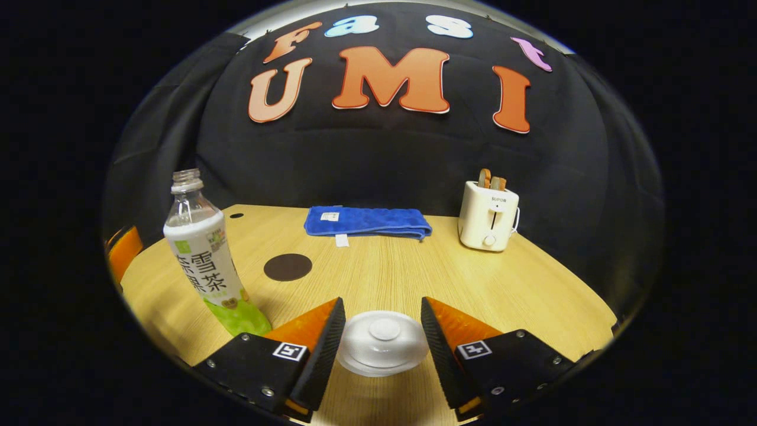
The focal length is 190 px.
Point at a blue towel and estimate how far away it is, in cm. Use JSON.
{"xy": [400, 222], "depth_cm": 57.1}
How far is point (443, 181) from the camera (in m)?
0.665
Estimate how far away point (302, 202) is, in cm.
70.3
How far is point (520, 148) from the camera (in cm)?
55.4
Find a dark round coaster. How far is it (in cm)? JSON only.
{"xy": [287, 267], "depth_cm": 33.0}
